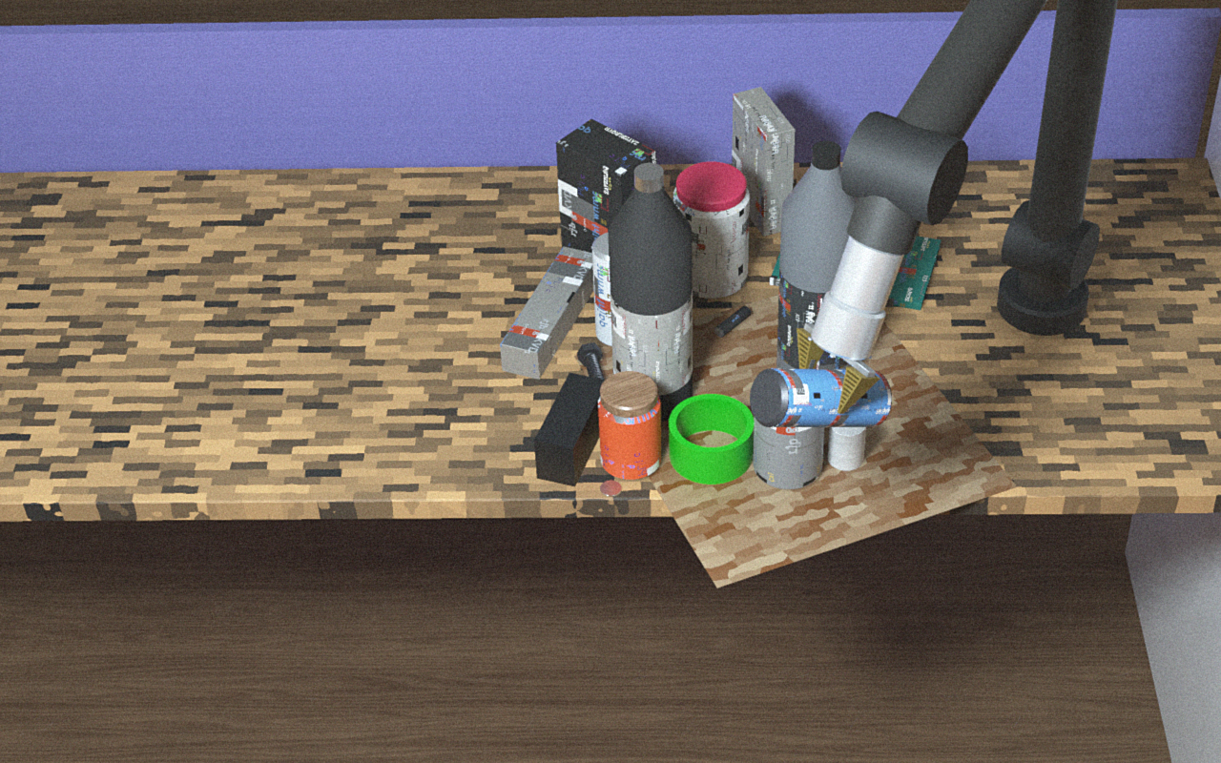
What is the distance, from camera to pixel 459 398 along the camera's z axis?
92.42 inches

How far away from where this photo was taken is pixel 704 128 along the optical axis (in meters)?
2.765

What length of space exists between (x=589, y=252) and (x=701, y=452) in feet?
1.210

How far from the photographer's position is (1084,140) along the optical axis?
7.349 ft

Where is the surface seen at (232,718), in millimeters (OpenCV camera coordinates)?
(-536, 478, 2961)

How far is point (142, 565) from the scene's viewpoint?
3.186m

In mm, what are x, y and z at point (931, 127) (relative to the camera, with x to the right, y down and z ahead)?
(279, -221, 1818)

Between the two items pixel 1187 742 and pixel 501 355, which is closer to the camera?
pixel 501 355

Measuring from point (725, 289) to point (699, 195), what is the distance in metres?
0.132

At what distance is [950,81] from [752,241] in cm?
71.6

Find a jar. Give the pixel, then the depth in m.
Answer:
[630,425], 2.182 m

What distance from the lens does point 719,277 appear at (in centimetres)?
243.4

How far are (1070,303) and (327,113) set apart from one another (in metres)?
1.010

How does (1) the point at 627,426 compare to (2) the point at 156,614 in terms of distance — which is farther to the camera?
(2) the point at 156,614

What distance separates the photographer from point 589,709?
2.955m

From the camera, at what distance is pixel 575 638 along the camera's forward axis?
3.053 meters

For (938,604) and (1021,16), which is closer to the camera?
(1021,16)

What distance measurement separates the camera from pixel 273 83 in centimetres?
272.9
